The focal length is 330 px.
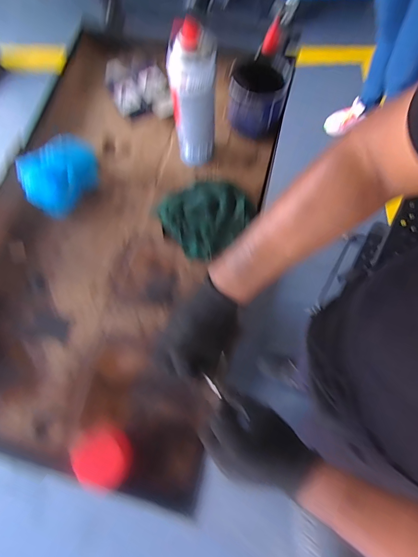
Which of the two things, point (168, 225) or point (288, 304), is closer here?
point (168, 225)

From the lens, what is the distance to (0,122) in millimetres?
1867

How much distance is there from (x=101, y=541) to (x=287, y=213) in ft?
6.097

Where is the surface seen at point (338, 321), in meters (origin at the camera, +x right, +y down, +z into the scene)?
(0.206, 0.068, 0.526)

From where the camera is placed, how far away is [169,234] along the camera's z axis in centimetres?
57.0

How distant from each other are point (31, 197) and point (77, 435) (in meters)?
0.390

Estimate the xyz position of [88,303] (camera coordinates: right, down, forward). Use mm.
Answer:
(-198, 41, 545)

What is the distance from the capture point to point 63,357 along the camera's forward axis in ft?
1.693

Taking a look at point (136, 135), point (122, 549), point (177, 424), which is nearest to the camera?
point (177, 424)

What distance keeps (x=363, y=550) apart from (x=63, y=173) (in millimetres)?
661

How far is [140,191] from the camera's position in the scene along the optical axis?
1.981ft

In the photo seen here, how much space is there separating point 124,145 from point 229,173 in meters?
0.214

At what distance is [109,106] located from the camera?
0.664 meters

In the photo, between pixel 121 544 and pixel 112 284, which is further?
pixel 121 544

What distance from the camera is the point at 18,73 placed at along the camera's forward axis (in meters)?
1.860

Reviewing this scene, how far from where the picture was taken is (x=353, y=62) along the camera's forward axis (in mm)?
1772

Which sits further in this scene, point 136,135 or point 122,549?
point 122,549

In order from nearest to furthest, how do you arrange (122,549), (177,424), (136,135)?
(177,424) → (136,135) → (122,549)

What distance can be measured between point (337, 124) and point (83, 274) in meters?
1.499

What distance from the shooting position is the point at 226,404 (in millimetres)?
438

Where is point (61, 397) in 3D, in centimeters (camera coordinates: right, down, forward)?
(-21.9, 17.7, 49.1)

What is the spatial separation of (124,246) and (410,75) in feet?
3.771

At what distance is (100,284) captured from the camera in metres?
0.554
